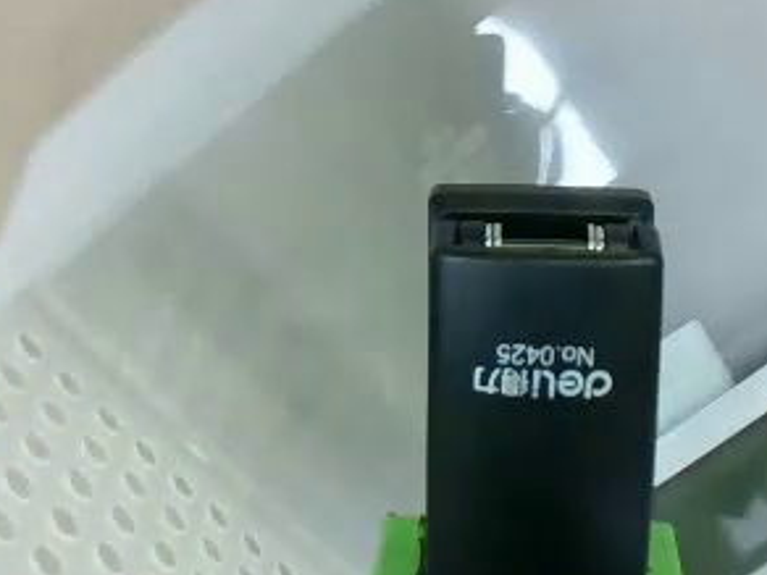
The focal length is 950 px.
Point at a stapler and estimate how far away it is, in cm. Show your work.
Pixel: (539, 502)
Endpoints: (426, 531), (646, 536)
Size in the image = sqrt((646 - 426)^2 + (536 - 531)^2) = 220 px
Physical size ≈ 2.6 cm
Depth = focal length * physical size / size in the image = 950 * 2.6 / 220 = 11.2 cm
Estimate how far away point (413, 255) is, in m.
0.213
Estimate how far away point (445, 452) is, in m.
0.107
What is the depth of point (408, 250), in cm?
21.2
